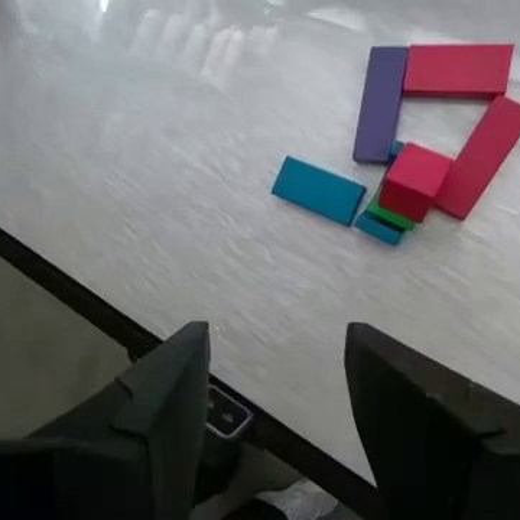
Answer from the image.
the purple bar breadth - 2.5 cm
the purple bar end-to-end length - 7.6 cm
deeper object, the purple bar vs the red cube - the purple bar
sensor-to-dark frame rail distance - 43.4 cm
